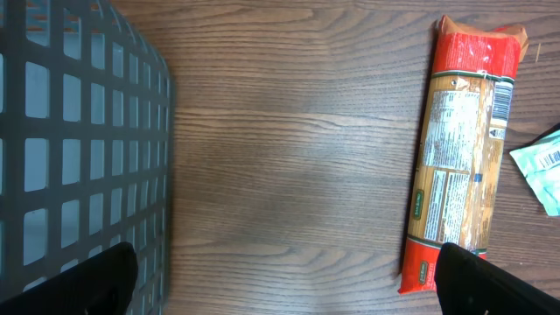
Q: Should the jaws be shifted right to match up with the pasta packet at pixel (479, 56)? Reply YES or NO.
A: YES.
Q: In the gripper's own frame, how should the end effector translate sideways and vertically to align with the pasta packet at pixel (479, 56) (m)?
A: Right by 0.203 m, then up by 0.039 m.
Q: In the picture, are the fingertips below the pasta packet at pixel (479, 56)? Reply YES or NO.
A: YES.
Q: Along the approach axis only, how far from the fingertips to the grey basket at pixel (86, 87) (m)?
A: 0.120 m.
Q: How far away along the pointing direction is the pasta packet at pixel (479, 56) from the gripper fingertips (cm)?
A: 23.6 cm.
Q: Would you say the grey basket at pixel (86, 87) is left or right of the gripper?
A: Left.
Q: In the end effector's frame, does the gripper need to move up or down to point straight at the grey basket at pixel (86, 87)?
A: Up.
